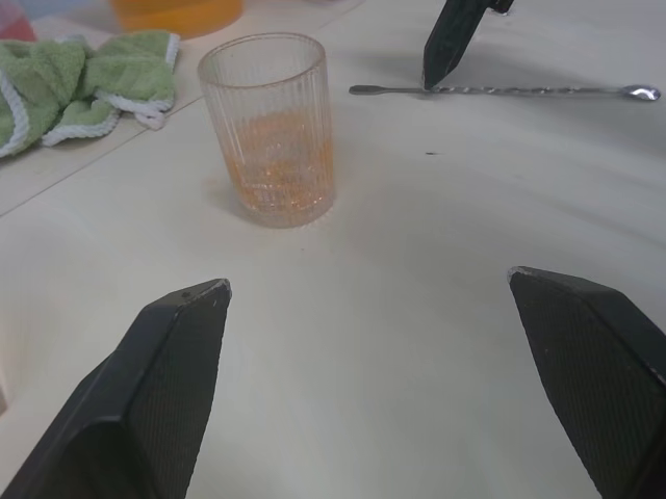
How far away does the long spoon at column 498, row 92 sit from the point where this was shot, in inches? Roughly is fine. It's about 13 in away.
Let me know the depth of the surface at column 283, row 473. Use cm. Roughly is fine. Estimated at 16 cm.
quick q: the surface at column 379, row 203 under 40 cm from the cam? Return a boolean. true
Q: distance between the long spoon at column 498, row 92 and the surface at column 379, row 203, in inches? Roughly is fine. 7 in
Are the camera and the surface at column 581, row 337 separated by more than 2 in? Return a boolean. true
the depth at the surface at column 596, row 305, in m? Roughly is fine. Its depth is about 0.07 m.
